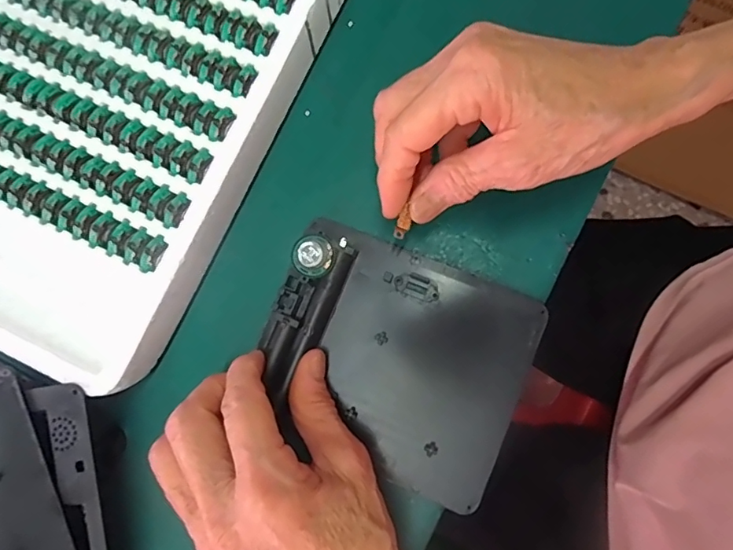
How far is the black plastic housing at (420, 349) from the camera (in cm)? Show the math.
Edges: (267, 321), (513, 411)
Physical size ≈ 13.1 cm
Size in pixels = √((513 − 267)² + (411 − 321)²) = 262 px
Focal length ≈ 500 px
Depth = focal length × physical size / size in pixels = 500 × 13.1 / 262 = 25.0 cm
